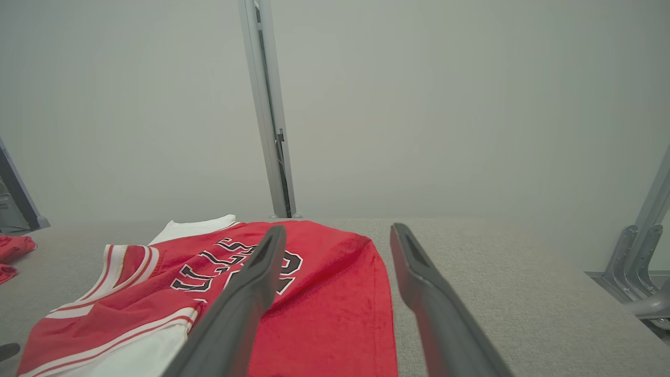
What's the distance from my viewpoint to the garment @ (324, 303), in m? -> Roughly 0.273 m
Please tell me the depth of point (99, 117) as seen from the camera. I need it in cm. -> Roughly 76.0 cm
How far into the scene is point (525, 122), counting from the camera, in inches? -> Roughly 24.3 in
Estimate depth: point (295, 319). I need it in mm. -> Roughly 257 mm
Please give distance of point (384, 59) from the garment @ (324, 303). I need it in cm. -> Roughly 58.6 cm
